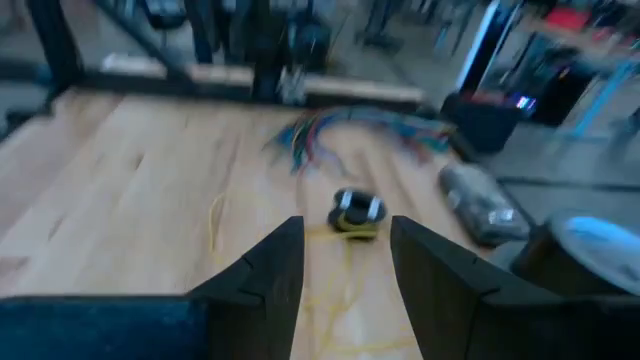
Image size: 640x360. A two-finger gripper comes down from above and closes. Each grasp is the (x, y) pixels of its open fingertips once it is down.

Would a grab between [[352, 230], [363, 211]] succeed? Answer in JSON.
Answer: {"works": false, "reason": "too_narrow"}

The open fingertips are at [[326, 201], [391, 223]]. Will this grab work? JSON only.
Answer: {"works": true}

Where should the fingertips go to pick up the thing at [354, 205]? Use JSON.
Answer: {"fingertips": [[323, 210], [388, 229]]}

